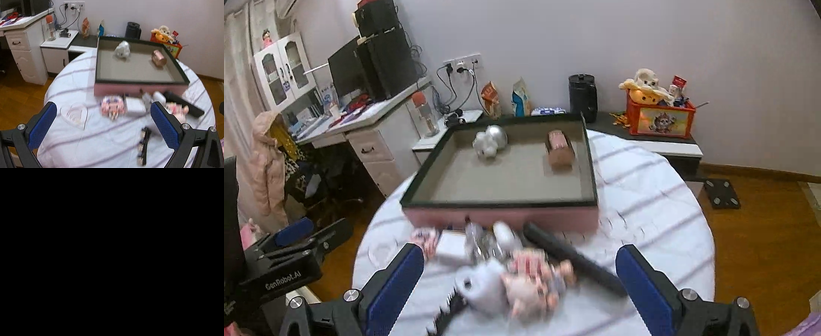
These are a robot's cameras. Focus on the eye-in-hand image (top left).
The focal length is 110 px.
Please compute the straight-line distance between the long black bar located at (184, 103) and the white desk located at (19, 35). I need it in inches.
~44.0 inches
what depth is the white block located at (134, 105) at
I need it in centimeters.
~24.7 centimeters
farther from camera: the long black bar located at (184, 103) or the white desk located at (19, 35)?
The white desk
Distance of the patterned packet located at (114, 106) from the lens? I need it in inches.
~9.5 inches
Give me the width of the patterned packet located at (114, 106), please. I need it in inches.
~2.3 inches
